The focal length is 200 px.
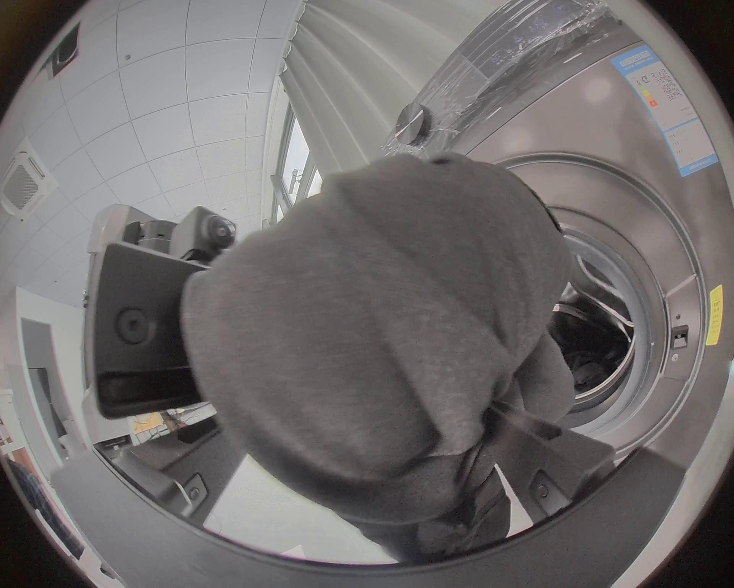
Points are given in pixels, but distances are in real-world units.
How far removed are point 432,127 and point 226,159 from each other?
2.924 metres

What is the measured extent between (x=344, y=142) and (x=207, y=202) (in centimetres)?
273.3

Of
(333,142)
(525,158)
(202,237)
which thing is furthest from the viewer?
(333,142)

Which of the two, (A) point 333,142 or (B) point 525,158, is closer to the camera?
(B) point 525,158

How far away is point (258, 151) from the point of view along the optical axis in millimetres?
2039

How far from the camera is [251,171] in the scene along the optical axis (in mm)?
2292

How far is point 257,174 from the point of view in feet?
7.921

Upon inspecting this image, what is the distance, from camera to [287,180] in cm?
243.0

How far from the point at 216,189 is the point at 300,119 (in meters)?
2.033

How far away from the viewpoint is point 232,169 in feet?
6.788

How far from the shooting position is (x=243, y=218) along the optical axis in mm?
3169

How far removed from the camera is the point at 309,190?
1.999 meters

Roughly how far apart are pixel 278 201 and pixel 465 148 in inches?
121.25

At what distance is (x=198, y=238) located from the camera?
2.99 inches

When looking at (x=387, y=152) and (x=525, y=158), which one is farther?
(x=387, y=152)

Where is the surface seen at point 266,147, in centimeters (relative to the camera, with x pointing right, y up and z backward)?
(-132.0, 189.8, -204.9)

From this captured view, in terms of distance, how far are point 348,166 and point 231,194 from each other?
8.725 feet

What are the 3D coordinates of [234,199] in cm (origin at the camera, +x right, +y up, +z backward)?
(-212.3, 151.3, -262.8)

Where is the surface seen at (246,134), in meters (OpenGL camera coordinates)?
(-1.421, 1.867, -1.713)

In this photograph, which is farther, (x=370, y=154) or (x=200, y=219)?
(x=370, y=154)

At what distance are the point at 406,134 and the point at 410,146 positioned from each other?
16 mm

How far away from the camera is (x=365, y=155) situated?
834mm

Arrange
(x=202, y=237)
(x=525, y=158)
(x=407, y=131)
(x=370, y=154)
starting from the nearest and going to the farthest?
(x=202, y=237), (x=525, y=158), (x=407, y=131), (x=370, y=154)
